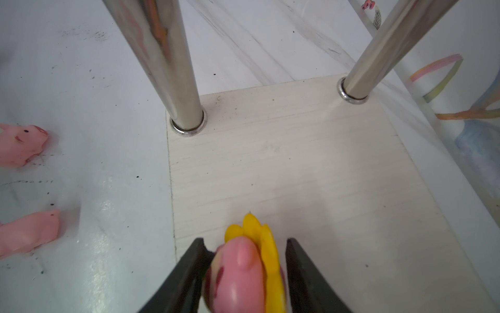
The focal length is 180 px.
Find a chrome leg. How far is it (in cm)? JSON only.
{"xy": [414, 15], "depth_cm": 10.7}
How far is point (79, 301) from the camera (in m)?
0.154
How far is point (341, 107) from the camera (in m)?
0.165
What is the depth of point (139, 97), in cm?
23.1
